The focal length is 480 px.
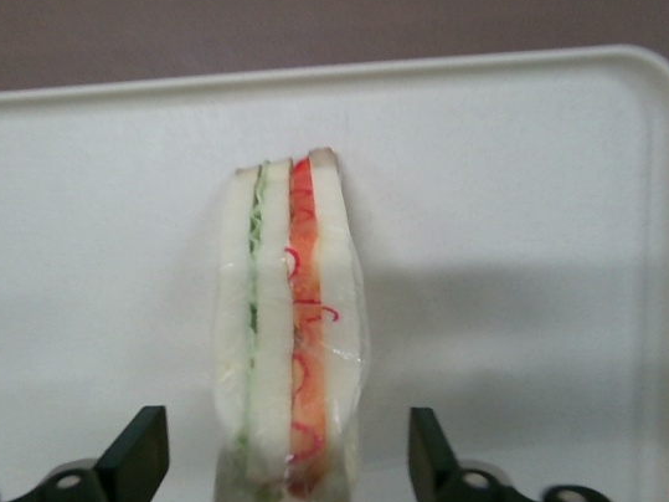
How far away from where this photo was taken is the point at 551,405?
9.22 inches

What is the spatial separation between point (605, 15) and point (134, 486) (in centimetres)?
25.5

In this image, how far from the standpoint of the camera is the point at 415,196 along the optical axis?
225 millimetres

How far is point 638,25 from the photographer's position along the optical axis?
215 millimetres

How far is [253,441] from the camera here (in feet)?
0.45

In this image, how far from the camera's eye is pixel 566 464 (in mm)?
237

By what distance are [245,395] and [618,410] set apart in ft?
0.63

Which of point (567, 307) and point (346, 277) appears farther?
point (567, 307)

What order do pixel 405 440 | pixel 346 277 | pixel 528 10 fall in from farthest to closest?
1. pixel 405 440
2. pixel 528 10
3. pixel 346 277

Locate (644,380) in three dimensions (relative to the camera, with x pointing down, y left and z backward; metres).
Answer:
(0.063, -0.150, -0.232)

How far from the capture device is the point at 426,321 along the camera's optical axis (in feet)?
0.76

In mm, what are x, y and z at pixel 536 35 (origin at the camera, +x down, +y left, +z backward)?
(-95, -90, -217)

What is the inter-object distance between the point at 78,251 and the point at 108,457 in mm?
141

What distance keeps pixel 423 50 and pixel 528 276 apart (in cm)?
11.4

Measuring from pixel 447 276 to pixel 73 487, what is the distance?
0.564 ft

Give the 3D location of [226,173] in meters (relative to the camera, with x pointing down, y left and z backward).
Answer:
(-0.036, 0.051, -0.225)

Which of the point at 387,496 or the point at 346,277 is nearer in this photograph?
the point at 346,277

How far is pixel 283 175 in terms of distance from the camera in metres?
0.21

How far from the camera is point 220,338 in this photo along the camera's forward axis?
0.529 ft

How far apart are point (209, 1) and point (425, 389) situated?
0.21 m

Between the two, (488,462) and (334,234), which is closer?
(334,234)

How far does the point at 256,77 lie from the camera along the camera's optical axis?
220mm

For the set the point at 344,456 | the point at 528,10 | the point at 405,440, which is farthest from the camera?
the point at 405,440
